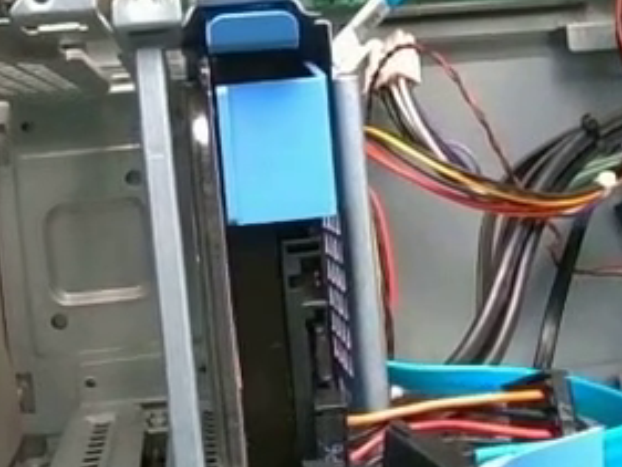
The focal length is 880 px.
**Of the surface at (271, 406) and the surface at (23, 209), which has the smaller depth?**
surface at (271, 406)

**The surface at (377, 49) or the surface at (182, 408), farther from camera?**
surface at (377, 49)

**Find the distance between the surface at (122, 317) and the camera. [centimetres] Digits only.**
32.3

